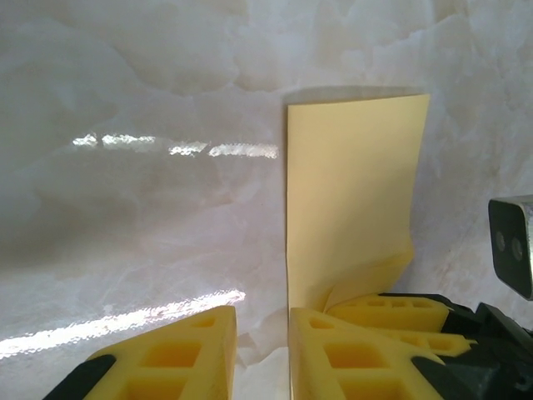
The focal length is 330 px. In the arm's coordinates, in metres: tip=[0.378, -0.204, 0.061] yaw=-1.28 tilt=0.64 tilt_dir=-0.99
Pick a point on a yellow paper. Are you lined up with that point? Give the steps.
Yellow paper: pixel (352, 158)
Where the gripper would land if lowered vertically: (196, 262)
Error right in the image: about 0.083 m
Error up in the image: about 0.035 m
Image right, in the arm's axes = (cos(yaw), sin(yaw)) = (cos(-1.28), sin(-1.28)) = (0.287, -0.958)
Image up, in the arm's axes = (-sin(yaw), cos(yaw)) = (0.958, 0.287)
Move = error right * image right + error up * image up = 0.083 * (0.287, -0.958) + 0.035 * (0.958, 0.287) = (0.057, -0.069) m
Target = tip + move = (0.378, -0.204) + (0.057, -0.069) = (0.435, -0.273) m
Distance to move = sqrt(0.057^2 + (-0.069)^2) = 0.089 m
Lined up (within 0.02 m)? 0.089 >= 0.02, so no
